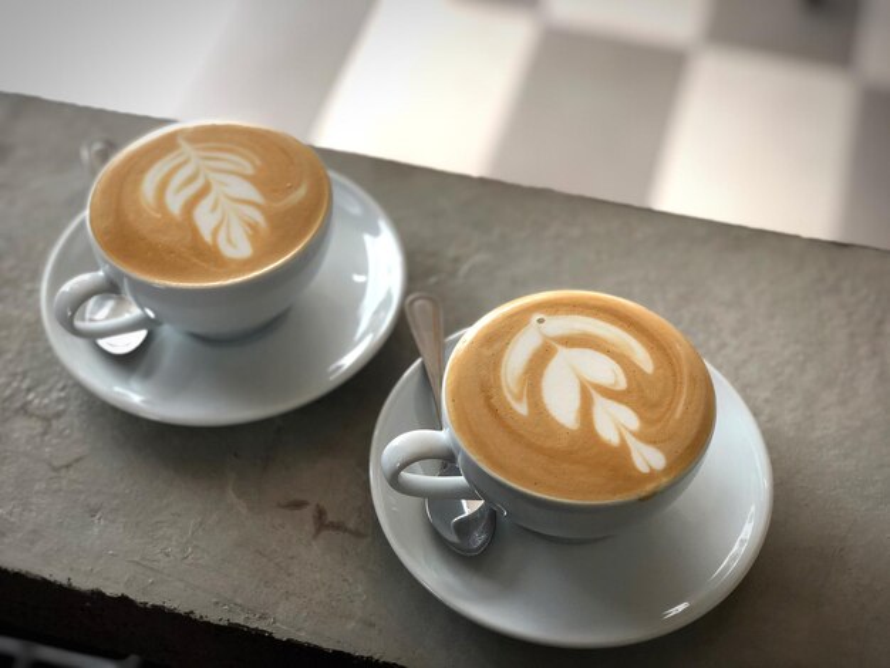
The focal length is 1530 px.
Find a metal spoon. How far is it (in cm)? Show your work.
Position in the image: (445, 512)
Edges: (420, 293), (468, 555)
Apparent span = √((468 - 420)² + (555 - 293)²) = 266 px
Actual span ≈ 10.4 cm
Distance from the camera = focal length · actual span / apparent span = 1530 · 10.4 / 266 = 59.8 cm
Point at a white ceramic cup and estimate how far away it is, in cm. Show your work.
Position in the image: (515, 496)
Edges: (381, 456), (668, 505)
Apparent span = √((668 - 381)² + (505 - 456)²) = 291 px
Actual span ≈ 10.7 cm
Distance from the camera = focal length · actual span / apparent span = 1530 · 10.7 / 291 = 56.3 cm
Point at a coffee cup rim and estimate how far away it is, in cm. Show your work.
Position in the image: (562, 499)
Edges: (442, 388), (678, 482)
Apparent span = √((678 - 442)² + (482 - 388)²) = 254 px
Actual span ≈ 9.2 cm
Distance from the camera = focal length · actual span / apparent span = 1530 · 9.2 / 254 = 55.4 cm
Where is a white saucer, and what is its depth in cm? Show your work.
Position in the image: (597, 570)
Edges: (393, 547), (762, 539)
Apparent span = √((762 - 393)² + (547 - 539)²) = 369 px
Actual span ≈ 14.1 cm
Distance from the camera = focal length · actual span / apparent span = 1530 · 14.1 / 369 = 58.5 cm
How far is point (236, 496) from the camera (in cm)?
64.2
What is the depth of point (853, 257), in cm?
73.0
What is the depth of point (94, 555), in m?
0.63
